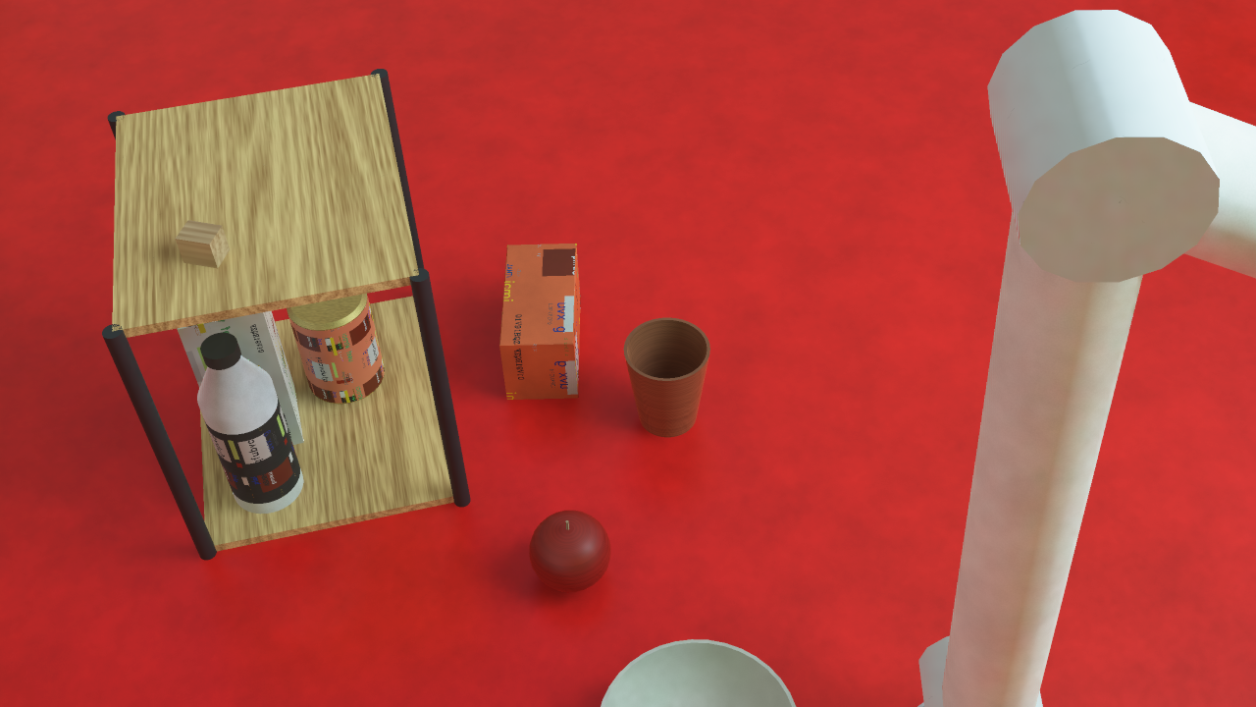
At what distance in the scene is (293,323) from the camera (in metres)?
1.274

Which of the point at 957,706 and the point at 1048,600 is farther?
the point at 957,706

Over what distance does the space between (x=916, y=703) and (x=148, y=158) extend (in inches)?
30.43

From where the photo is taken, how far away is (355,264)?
1.073 metres

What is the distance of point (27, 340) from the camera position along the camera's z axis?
1427 millimetres

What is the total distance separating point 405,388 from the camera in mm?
1355

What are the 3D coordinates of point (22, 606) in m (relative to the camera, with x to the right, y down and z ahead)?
(-0.523, 0.218, 1.208)

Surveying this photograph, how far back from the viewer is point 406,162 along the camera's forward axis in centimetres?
160.3

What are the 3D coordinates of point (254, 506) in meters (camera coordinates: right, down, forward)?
(-0.333, 0.136, 1.249)

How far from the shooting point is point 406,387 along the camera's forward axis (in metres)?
1.356

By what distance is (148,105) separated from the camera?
5.546 feet

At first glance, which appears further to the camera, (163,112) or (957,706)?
(163,112)

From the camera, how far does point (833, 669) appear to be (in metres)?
1.144

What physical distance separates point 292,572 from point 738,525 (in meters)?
0.394

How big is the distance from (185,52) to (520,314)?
0.721 m

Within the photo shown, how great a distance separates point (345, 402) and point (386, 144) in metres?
0.284

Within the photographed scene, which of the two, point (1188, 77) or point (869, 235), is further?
point (1188, 77)

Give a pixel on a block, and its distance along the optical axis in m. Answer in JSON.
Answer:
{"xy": [202, 244], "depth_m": 1.058}

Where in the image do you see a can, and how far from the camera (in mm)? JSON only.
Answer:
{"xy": [339, 348], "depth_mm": 1284}
